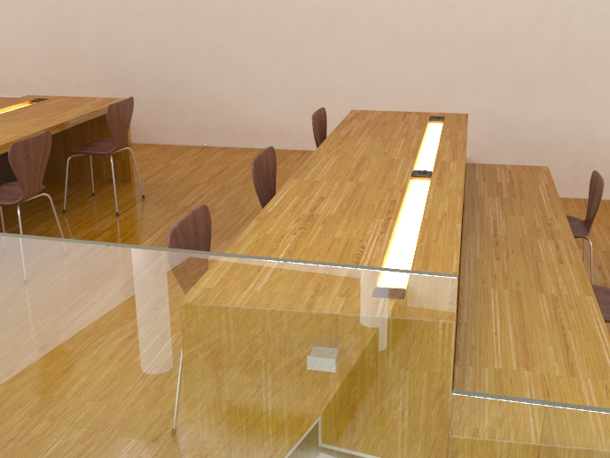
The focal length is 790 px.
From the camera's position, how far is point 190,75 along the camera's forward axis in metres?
6.79

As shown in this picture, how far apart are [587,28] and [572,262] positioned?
3.35m

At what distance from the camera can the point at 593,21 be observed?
598 cm

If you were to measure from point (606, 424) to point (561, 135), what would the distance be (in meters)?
4.76

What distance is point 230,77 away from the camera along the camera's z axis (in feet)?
22.1

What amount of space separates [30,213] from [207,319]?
10.9ft

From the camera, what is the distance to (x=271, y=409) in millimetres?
2161

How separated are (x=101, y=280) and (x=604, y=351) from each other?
5.25ft

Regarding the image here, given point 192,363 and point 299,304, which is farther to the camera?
point 192,363

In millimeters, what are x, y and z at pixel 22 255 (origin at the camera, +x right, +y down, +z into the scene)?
(-785, 73, 2236)

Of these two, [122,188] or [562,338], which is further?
[122,188]

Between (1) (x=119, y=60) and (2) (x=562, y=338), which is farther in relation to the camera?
(1) (x=119, y=60)

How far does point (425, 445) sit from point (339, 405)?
0.25 m

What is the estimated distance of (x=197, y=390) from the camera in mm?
2210

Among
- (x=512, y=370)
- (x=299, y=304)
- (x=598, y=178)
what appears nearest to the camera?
(x=299, y=304)

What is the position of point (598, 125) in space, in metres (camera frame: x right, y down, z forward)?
(2.36, -0.83, 6.21)

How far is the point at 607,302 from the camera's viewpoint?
349 cm

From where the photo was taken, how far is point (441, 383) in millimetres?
1994

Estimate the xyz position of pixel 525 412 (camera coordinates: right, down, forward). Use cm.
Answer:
(55, 46, 195)

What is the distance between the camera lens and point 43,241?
220 cm

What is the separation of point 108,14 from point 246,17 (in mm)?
1213

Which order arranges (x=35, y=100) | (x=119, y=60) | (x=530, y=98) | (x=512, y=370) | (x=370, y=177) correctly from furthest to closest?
(x=119, y=60) > (x=530, y=98) > (x=35, y=100) > (x=370, y=177) > (x=512, y=370)

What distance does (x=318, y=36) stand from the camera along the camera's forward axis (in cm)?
646
